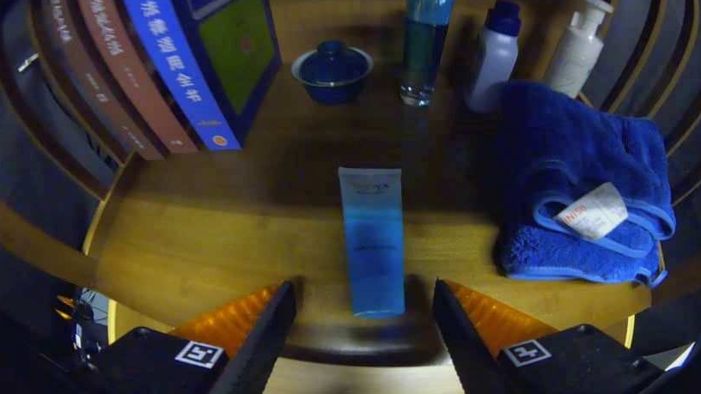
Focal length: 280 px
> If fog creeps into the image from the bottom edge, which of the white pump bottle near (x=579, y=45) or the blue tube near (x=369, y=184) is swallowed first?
The blue tube
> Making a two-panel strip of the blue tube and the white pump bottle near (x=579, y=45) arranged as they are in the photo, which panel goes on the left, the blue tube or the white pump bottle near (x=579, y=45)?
The blue tube
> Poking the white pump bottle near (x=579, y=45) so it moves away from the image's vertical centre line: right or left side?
Left
